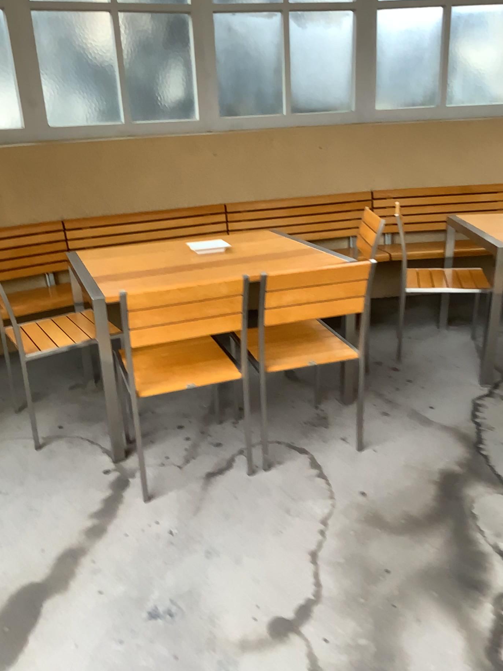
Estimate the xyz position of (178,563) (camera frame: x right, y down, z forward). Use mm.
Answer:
(-242, 751, 1930)

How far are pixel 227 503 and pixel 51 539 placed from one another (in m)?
0.64

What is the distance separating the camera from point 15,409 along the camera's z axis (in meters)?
3.04

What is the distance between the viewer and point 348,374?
3.13 meters

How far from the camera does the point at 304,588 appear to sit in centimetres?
181

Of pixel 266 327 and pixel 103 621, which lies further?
pixel 266 327

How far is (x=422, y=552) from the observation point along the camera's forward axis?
1.93 metres

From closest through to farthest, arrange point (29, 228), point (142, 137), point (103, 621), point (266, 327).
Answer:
point (103, 621)
point (266, 327)
point (29, 228)
point (142, 137)

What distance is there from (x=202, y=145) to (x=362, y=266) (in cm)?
197

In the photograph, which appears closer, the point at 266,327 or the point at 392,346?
the point at 266,327

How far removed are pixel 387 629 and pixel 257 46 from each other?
11.9ft

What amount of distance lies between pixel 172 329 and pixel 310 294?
1.76 ft

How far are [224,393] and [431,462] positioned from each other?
110 centimetres

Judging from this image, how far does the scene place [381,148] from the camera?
4184 millimetres

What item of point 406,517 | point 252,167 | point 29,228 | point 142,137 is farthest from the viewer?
point 252,167

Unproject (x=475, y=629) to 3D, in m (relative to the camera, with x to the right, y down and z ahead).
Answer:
(0.63, 0.82, 1.65)

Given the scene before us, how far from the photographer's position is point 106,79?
367 cm

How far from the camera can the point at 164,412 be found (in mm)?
2923

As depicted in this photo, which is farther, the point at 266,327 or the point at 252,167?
the point at 252,167

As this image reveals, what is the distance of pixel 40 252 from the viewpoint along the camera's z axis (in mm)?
3583

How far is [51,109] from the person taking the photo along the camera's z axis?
358 centimetres

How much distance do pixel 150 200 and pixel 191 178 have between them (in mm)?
319

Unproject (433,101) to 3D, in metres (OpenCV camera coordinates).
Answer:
(1.32, -1.69, 4.20)
